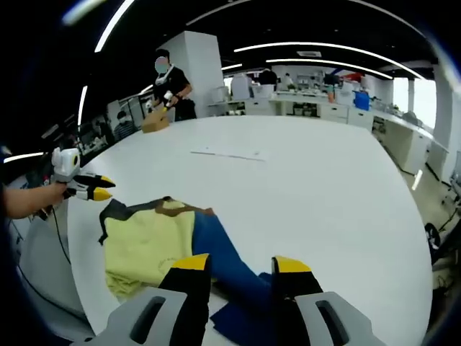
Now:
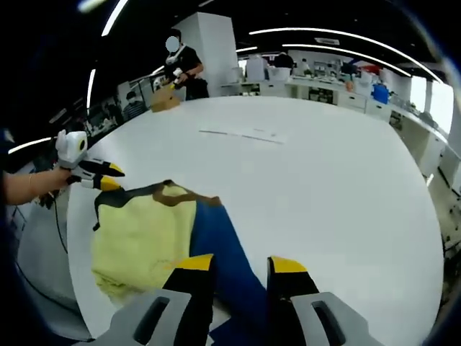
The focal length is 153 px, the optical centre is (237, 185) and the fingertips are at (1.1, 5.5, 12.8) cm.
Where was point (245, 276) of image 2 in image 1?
[242, 270]
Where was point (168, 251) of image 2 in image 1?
[174, 251]
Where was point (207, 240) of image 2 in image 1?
[205, 243]
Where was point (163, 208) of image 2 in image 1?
[166, 218]
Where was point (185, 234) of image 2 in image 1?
[187, 237]
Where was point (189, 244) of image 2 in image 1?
[191, 245]
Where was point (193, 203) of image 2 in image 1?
[192, 213]
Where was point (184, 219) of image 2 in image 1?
[185, 226]
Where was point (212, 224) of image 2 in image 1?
[208, 230]
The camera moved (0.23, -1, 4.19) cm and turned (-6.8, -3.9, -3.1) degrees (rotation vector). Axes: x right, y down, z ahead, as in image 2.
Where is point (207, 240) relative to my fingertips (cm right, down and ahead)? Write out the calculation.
In image 1: (205, 243)
Lens distortion: small
With the camera's turn undone = (205, 243) rotated by (6.8, 3.9, 3.1) degrees = (214, 221)
Disparity in y = 221 - 240 = -19 px
Pixels from centre = 221 - 185 = 36 px
Depth = (focal length · move down - pixels from centre · move ahead) / disparity = (153 · (-1) - 36 · 4.19) / (-19) = (-153 - 150.84) / (-19) = -303.84 / (-19) = 16.0 cm
Right of the camera ≈ -3.3 cm
Down from the camera ≈ 6.1 cm
From the fingertips = (right, down, depth) - fingertips = (-3.3, 6.1, 16.0) - (1.1, 5.5, 12.8) = (-4.4, 0.6, 3.2) cm
Between the fingers? no
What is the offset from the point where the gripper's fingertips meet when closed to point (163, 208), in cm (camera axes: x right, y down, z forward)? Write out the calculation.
In image 1: (166, 218)
Lens distortion: small
With the camera's turn undone = (166, 218) rotated by (6.8, 3.9, 3.1) degrees = (178, 195)
Disparity in x = 178 - 163 = 15 px
Pixels from centre = 178 - 237 = -59 px
Depth = (focal length · move right - pixels from centre · move ahead) / disparity = (153 · 0.23 - (-59) · 4.19) / 15 = (35.19 - (-247.21)) / 15 = 282.4 / 15 = 18.8 cm
Right of the camera ≈ -10.0 cm
Down from the camera ≈ 3.1 cm
From the fingertips = (right, down, depth) - fingertips = (-10.0, 3.1, 18.8) - (1.1, 5.5, 12.8) = (-11.1, -2.4, 6.0) cm
Between the fingers? no
